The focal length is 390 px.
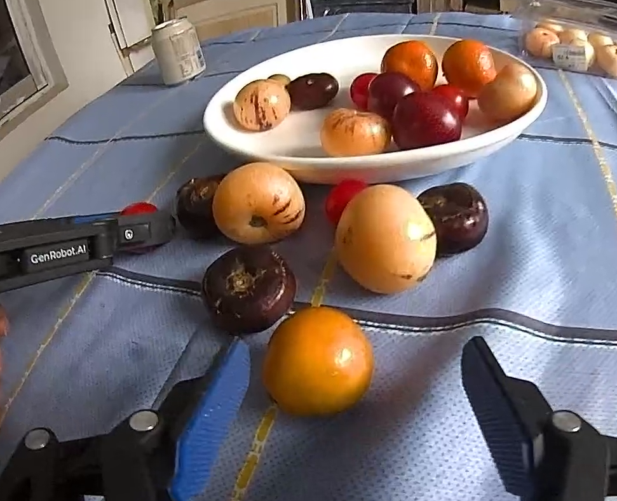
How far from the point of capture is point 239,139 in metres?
0.272

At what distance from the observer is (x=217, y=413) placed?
86 millimetres

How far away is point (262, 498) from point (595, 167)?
26.3 centimetres

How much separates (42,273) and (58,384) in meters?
0.081

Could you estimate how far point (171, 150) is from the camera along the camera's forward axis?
0.331 m

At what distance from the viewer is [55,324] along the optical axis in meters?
0.207

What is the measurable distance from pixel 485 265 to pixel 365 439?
9.8 cm

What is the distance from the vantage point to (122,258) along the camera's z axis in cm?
23.6

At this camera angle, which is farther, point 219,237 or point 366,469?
point 219,237

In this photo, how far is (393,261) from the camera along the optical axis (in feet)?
0.495

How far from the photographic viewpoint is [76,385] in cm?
17.1

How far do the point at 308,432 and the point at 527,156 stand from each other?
21.5cm

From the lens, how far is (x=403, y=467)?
11.6cm

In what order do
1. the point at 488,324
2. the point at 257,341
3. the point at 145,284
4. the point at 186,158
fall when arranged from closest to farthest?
1. the point at 488,324
2. the point at 257,341
3. the point at 145,284
4. the point at 186,158

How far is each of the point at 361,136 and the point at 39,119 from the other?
138.2cm

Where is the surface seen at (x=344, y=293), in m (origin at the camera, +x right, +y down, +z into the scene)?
(0.016, 0.020, 0.179)

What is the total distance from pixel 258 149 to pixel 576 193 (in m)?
0.210

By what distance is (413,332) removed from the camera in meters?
0.155

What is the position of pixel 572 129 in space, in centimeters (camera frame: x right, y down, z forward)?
(19.8, -9.3, 23.7)

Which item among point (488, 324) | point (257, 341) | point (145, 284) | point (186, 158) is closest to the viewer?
point (488, 324)

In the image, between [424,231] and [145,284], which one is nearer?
[424,231]

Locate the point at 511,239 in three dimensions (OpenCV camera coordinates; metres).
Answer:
(0.102, -0.006, 0.177)

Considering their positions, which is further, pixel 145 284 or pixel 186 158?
pixel 186 158
